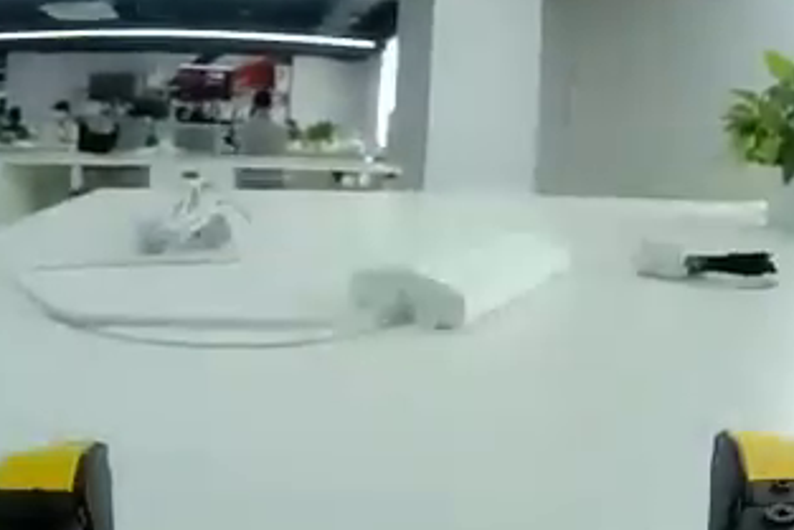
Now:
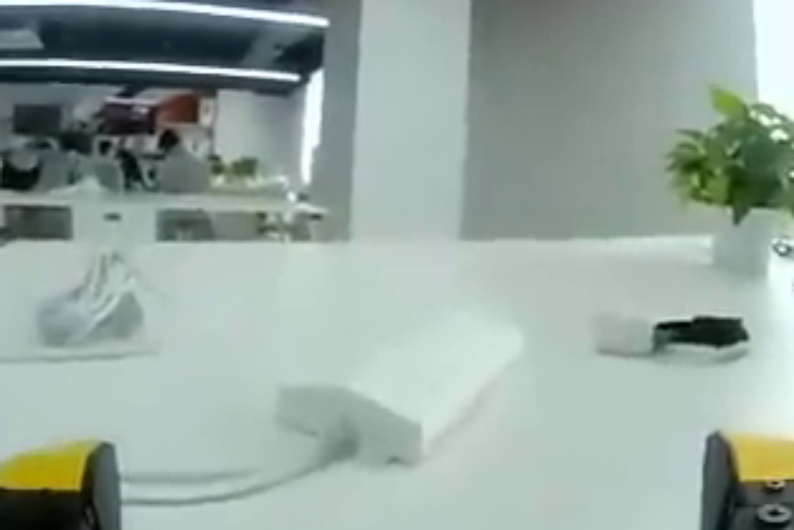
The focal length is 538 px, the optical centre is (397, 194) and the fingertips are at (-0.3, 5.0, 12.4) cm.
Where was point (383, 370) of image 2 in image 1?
[440, 263]
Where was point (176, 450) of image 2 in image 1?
[256, 310]
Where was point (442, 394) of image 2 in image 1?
[491, 285]
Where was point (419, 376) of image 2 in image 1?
[471, 269]
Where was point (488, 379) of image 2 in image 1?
[535, 282]
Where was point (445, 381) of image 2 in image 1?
[494, 275]
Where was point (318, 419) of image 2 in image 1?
[381, 294]
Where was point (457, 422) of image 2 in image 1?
[503, 306]
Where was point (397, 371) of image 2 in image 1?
[452, 265]
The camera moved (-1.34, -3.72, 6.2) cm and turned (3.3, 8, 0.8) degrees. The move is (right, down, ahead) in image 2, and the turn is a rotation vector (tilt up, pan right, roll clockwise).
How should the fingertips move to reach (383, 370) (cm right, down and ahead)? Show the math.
In image 1: (440, 263)
Lens distortion: too large to triangulate
Depth by eye ~ 31.2 cm
Right of the camera ~ -0.9 cm
Down from the camera ~ 10.6 cm
From the fingertips = (right, down, depth) - fingertips = (-0.9, 10.6, 31.2) - (-0.3, 5.0, 12.4) = (-0.6, 5.6, 18.8) cm
Is that point where the fingertips would close? no
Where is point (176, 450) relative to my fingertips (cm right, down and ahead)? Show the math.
In image 1: (256, 310)
Lens distortion: too large to triangulate
Depth by eye ~ 23.9 cm
Right of the camera ~ -11.5 cm
Down from the camera ~ 13.2 cm
From the fingertips = (right, down, depth) - fingertips = (-11.5, 13.2, 23.9) - (-0.3, 5.0, 12.4) = (-11.2, 8.2, 11.5) cm
Is that point where the fingertips would close? no
